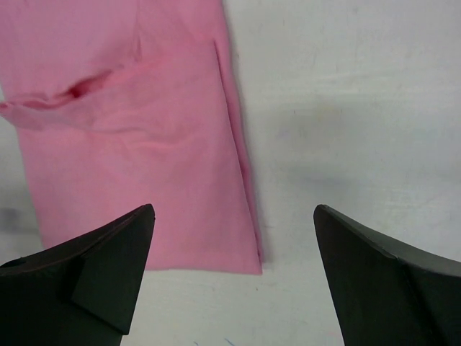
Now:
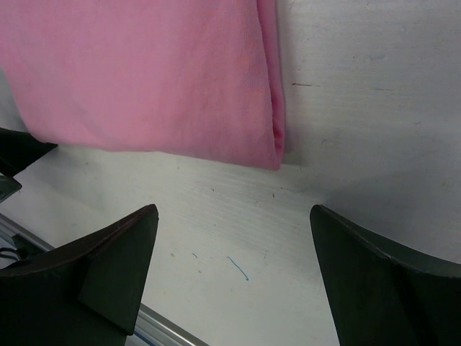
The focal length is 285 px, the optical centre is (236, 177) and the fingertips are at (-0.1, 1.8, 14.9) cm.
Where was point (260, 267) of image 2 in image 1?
[250, 341]
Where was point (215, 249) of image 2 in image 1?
[214, 335]
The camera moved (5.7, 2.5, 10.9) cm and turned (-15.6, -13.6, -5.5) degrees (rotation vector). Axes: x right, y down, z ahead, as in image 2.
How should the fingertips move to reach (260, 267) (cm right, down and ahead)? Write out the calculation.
Same point in image 1: (250, 341)
Lens distortion: small
Without the rotation = (250, 341) rotated by (15.6, 13.6, 5.5) degrees = (303, 257)
Parallax in x = 303 − 260 = 43 px
Pixels from centre = 303 − 236 = 67 px
Depth = (focal length × move right − pixels from centre × move ahead) ÷ parallax = (285 × 5.7 − 67 × 10.9) ÷ 43 = (1624.5 − 730.3) ÷ 43 = 894.2 ÷ 43 = 20.8 cm
Right of the camera = (x − centre x) × depth ÷ focal length = (260 − 236) × 20.8 ÷ 285 = 1.8 cm
Down from the camera = (y − centre y) × depth ÷ focal length = (267 − 177) × 20.8 ÷ 285 = 6.6 cm
Offset = (right, down, depth) − fingertips = (1.8, 6.6, 20.8) − (-0.1, 1.8, 14.9) = (1.9, 4.8, 5.9) cm
Would closing now pinch that exact spot? no
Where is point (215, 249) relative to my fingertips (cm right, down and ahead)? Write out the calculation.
Same point in image 1: (214, 335)
Lens distortion: small
Without the rotation = (214, 335) rotated by (15.6, 13.6, 5.5) degrees = (271, 246)
Parallax in x = 271 − 215 = 56 px
Pixels from centre = 271 − 236 = 35 px
Depth = (focal length × move right − pixels from centre × move ahead) ÷ parallax = (285 × 5.7 − 35 × 10.9) ÷ 56 = (1624.5 − 381.5) ÷ 56 = 1243 ÷ 56 = 22.2 cm
Right of the camera = (x − centre x) × depth ÷ focal length = (215 − 236) × 22.2 ÷ 285 = -1.6 cm
Down from the camera = (y − centre y) × depth ÷ focal length = (249 − 177) × 22.2 ÷ 285 = 5.6 cm
Offset = (right, down, depth) − fingertips = (-1.6, 5.6, 22.2) − (-0.1, 1.8, 14.9) = (-1.5, 3.8, 7.3) cm
Would closing now pinch that exact spot? no
